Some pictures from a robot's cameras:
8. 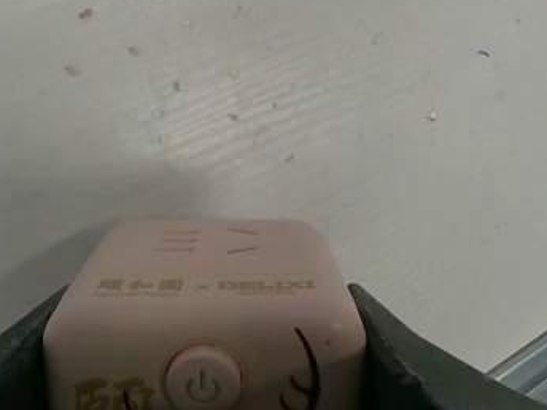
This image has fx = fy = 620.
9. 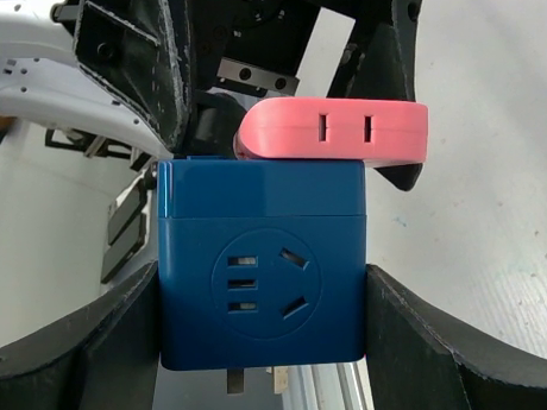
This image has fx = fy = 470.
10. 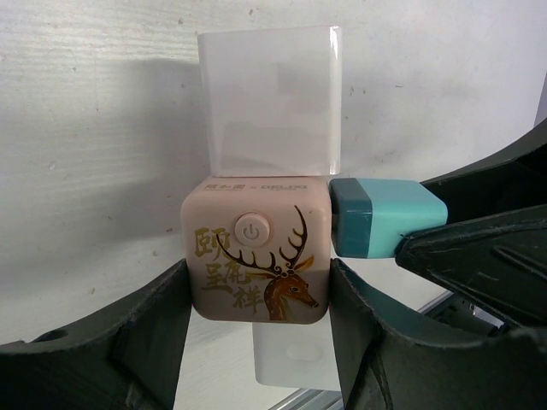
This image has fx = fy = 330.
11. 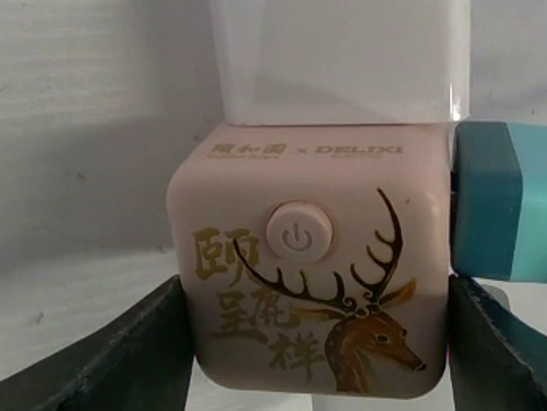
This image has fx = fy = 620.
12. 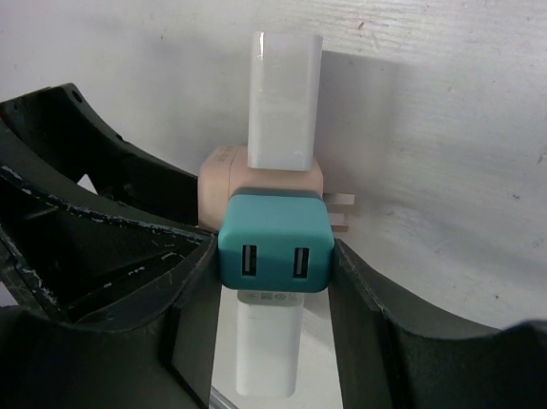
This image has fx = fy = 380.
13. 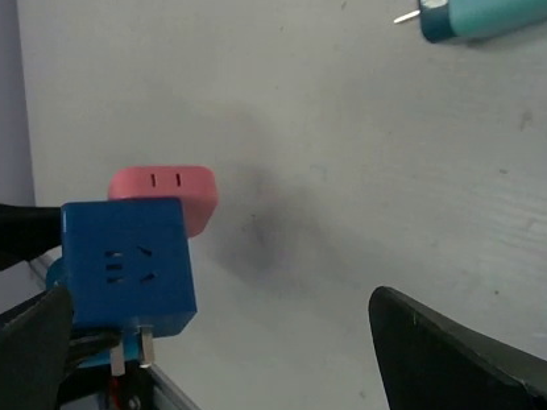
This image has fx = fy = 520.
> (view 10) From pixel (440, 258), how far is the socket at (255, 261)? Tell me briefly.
Close to 2.9 inches.
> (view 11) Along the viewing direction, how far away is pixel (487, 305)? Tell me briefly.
It's roughly 4.5 inches from the lens.
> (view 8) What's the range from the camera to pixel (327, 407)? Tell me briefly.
It's 4.1 inches away.
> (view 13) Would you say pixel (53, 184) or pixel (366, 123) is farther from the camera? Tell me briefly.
The more distant is pixel (53, 184).
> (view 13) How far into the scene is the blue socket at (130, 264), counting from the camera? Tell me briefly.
The depth is 9.1 inches.
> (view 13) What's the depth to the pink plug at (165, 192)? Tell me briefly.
The pink plug at (165, 192) sits about 9.9 inches away.
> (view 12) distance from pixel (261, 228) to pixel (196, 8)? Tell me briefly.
I'd say 7.5 inches.
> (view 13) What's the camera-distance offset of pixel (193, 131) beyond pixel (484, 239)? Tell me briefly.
5.9 inches farther.
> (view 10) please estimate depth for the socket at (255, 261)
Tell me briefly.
Approximately 4.9 inches.
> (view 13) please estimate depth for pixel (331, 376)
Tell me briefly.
The depth is 11.6 inches.
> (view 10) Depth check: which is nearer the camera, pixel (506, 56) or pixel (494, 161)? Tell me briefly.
The nearer one is pixel (494, 161).
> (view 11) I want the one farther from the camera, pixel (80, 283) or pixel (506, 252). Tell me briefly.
It's pixel (80, 283).
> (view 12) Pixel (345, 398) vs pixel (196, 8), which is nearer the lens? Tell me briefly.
Pixel (345, 398) sits closer.
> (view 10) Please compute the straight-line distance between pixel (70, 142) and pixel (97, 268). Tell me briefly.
Somewhere around 2.6 inches.
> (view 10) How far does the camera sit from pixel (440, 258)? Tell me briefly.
5.2 inches, roughly.
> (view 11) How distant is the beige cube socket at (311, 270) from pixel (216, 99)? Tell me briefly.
Around 2.8 inches.
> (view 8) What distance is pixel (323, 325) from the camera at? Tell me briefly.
4.1 inches or so.
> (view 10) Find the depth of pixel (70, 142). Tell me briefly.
The camera is 6.0 inches from pixel (70, 142).
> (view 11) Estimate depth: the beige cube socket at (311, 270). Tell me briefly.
About 4.9 inches from the camera.
